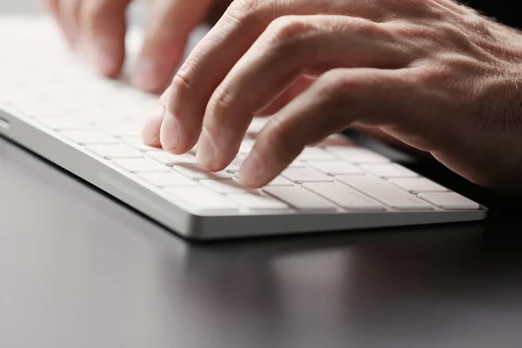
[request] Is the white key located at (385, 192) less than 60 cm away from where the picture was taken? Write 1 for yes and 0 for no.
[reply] 1
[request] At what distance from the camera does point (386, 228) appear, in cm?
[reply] 40.8 cm
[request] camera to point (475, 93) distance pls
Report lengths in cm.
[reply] 43.6 cm
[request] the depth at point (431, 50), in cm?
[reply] 43.5 cm
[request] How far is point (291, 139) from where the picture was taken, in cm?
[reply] 39.3 cm
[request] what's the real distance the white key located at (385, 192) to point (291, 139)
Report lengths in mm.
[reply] 52 mm
